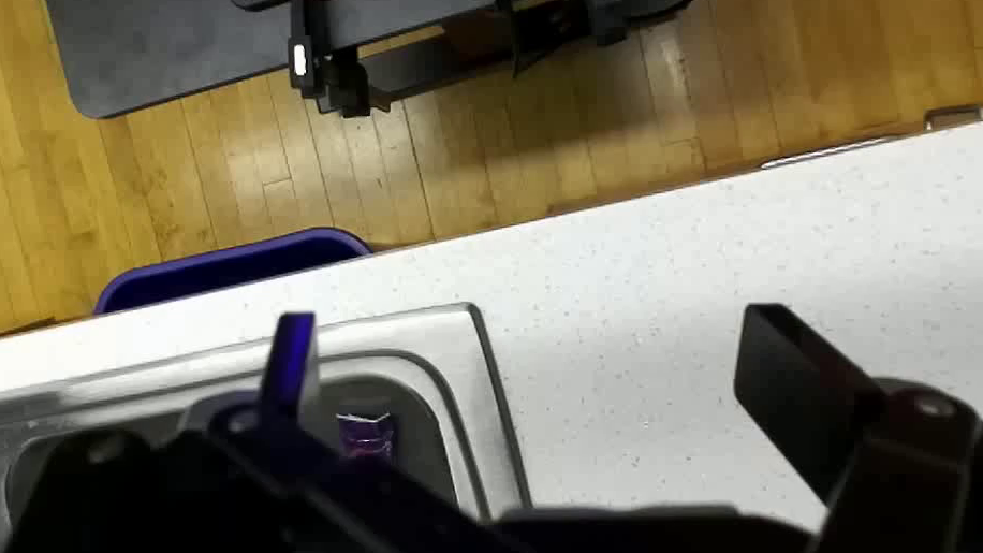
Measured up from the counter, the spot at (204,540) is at 42 cm.
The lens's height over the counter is 52 cm.
